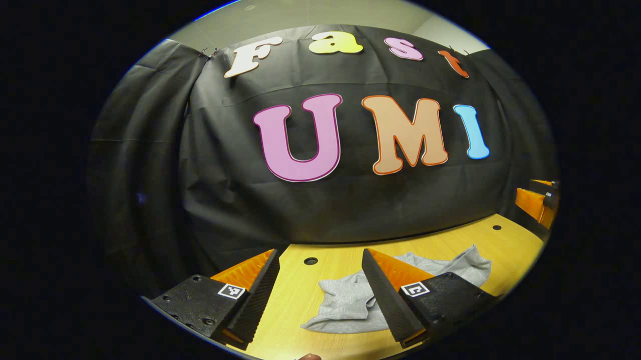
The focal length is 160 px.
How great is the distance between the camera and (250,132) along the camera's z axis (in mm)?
478

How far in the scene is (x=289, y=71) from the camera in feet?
1.396

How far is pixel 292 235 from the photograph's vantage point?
58.7cm

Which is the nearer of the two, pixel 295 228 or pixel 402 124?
pixel 402 124

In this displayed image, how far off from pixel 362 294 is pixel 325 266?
0.228 metres

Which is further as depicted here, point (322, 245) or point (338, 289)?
point (322, 245)

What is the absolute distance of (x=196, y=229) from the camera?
481mm

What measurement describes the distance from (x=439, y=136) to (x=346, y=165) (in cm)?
34.5

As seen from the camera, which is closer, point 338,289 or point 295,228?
point 338,289

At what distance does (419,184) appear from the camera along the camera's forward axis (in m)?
0.465

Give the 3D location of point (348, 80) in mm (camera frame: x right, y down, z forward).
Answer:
(92, -359, 409)

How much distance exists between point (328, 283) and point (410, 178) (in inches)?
17.11

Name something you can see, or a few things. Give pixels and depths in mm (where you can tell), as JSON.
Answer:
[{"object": "wooden table", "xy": [295, 300], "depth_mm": 310}, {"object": "grey garment", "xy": [345, 305]}, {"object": "black cloth wall", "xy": [225, 200], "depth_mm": 517}]

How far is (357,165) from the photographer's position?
0.455 meters

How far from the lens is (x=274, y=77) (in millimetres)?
432

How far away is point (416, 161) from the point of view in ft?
1.435

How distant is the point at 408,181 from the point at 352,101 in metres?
0.336

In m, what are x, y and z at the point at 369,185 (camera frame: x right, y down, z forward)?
(0.153, 0.017, 0.473)
